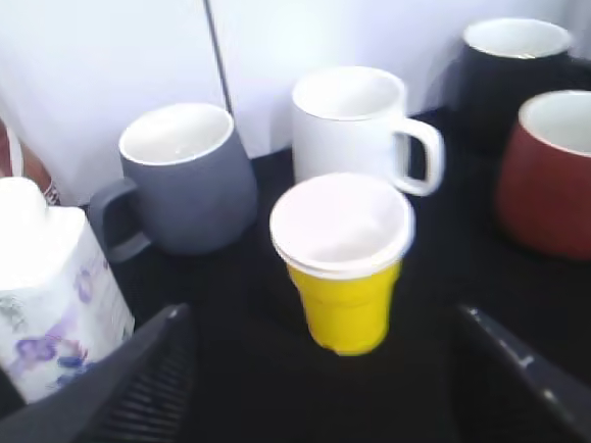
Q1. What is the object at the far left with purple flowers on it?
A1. A white carton-like container

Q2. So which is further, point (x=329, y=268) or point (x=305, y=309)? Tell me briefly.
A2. Of point (x=329, y=268) and point (x=305, y=309), the camera is farther from point (x=305, y=309).

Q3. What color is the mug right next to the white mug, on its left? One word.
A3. Gray

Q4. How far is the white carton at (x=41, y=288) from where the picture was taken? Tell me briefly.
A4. The white carton at (x=41, y=288) is at a depth of 9.0 in.

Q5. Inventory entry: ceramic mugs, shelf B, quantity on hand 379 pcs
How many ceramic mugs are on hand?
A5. There are 379 pcs of ceramic mugs on hand.

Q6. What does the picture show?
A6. Several mugs, a yellow container with a white lid and a white floral-patterned item stand on a black surface, with dark gripper fingers at the bottom edge.

